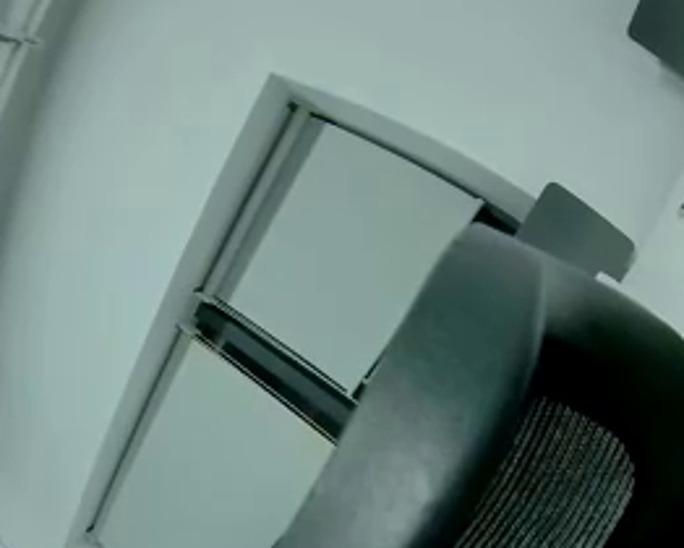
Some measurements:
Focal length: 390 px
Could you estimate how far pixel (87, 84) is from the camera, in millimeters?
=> Roughly 1319 mm from the viewpoint.
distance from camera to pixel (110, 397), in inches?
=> The camera is 47.5 in from pixel (110, 397).
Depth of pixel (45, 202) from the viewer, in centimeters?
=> Somewhere near 134.2 cm.
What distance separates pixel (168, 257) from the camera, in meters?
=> Pixel (168, 257) sits about 1.178 m away.
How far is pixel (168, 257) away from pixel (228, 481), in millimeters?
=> Around 815 mm.
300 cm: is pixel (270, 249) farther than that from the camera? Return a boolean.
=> false
